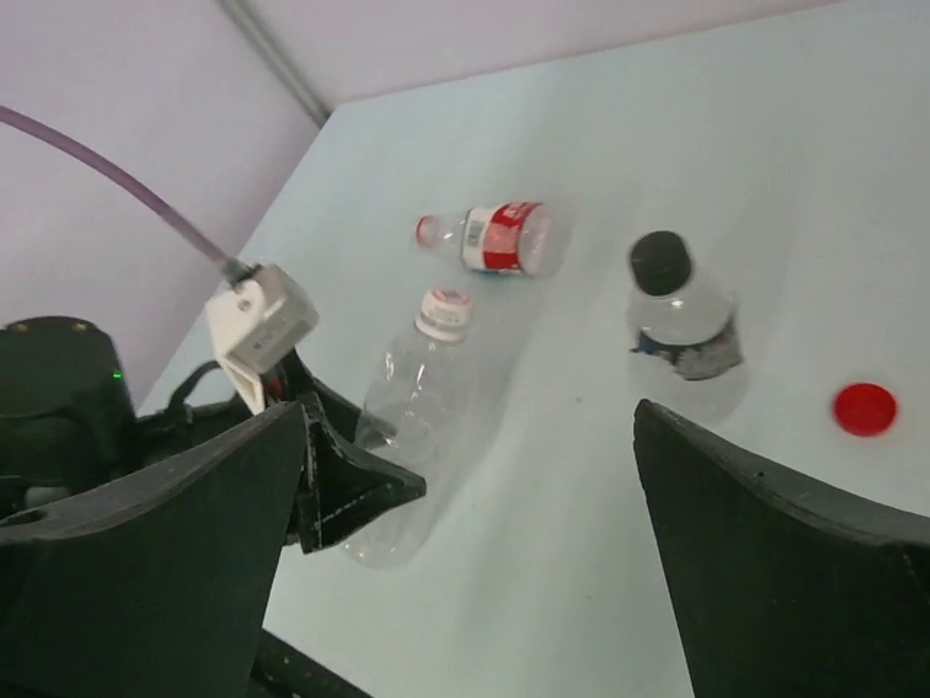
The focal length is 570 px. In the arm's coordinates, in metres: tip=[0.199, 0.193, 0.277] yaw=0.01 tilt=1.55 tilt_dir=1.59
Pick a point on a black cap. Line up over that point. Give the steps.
Black cap: pixel (663, 258)
Going straight down, the gripper lands at: (682, 620)
Offset right in the picture: about 0.053 m (measured in the arm's xy plane; from this camera angle, the point appears left of the landing spot)
Offset up in the picture: about 0.128 m
Picture right, in the arm's axes = (cos(yaw), sin(yaw)) = (cos(0.01), sin(0.01)) = (1.000, 0.010)
Picture up, in the arm's axes = (-sin(yaw), cos(yaw)) = (-0.010, 1.000)
Move = offset right * picture right + offset up * picture up = 0.053 * (1.000, 0.010) + 0.128 * (-0.010, 1.000) = (0.052, 0.129) m
Goal = tip + move = (0.199, 0.193) + (0.052, 0.129) = (0.251, 0.322) m
Length of the move = sqrt(0.052^2 + 0.129^2) = 0.139 m
Lined up to begin with (within 0.02 m)? 0.139 >= 0.02, so no
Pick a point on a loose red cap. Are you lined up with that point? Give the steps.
Loose red cap: pixel (865, 409)
Going straight down, the gripper lands at: (682, 620)
Offset right in the picture: about 0.132 m
Offset up in the picture: about 0.100 m
Picture right, in the arm's axes = (cos(yaw), sin(yaw)) = (cos(0.01), sin(0.01)) = (1.000, 0.010)
Picture up, in the arm's axes = (-sin(yaw), cos(yaw)) = (-0.010, 1.000)
Move = offset right * picture right + offset up * picture up = 0.132 * (1.000, 0.010) + 0.100 * (-0.010, 1.000) = (0.131, 0.101) m
Goal = tip + move = (0.199, 0.193) + (0.131, 0.101) = (0.330, 0.294) m
Length of the move = sqrt(0.131^2 + 0.101^2) = 0.165 m
Lined up (within 0.02 m)? 0.165 >= 0.02, so no
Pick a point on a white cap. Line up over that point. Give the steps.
White cap: pixel (445, 309)
Going straight down, the gripper lands at: (682, 620)
Offset right in the picture: about -0.067 m
Offset up in the picture: about 0.141 m
Picture right, in the arm's axes = (cos(yaw), sin(yaw)) = (cos(0.01), sin(0.01)) = (1.000, 0.010)
Picture up, in the arm's axes = (-sin(yaw), cos(yaw)) = (-0.010, 1.000)
Move = offset right * picture right + offset up * picture up = -0.067 * (1.000, 0.010) + 0.141 * (-0.010, 1.000) = (-0.068, 0.140) m
Goal = tip + move = (0.199, 0.193) + (-0.068, 0.140) = (0.131, 0.333) m
Length of the move = sqrt((-0.068)^2 + 0.140^2) = 0.156 m
Lined up to begin with (within 0.02 m)? 0.156 >= 0.02, so no
